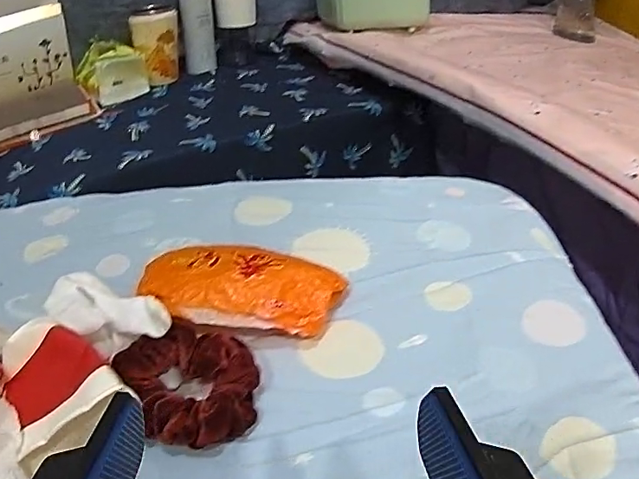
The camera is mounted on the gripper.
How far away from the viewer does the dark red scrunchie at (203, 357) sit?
28.9 centimetres
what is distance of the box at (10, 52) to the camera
78.2 centimetres
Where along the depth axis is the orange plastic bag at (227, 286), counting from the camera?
34.1 centimetres
